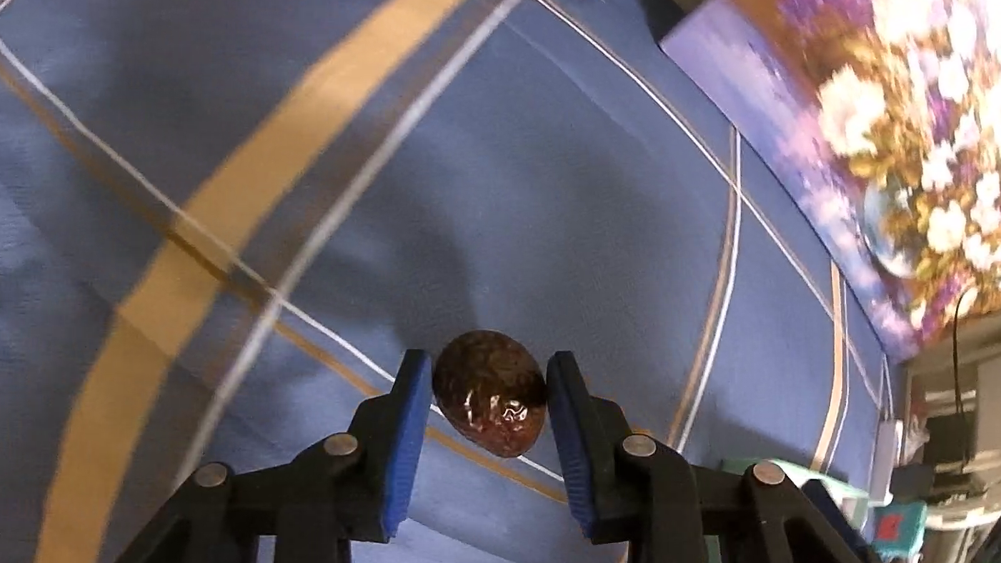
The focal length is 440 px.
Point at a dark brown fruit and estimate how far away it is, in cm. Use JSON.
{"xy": [489, 403], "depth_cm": 11.2}
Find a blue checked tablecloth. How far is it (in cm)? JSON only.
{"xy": [334, 144], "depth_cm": 15.6}
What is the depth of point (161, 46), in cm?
13.0
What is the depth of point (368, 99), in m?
0.167
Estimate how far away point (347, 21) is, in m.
0.172
